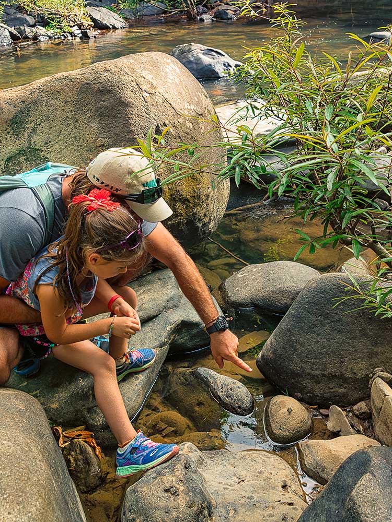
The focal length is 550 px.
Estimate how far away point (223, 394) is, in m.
3.195
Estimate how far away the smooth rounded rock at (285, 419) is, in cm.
298.2
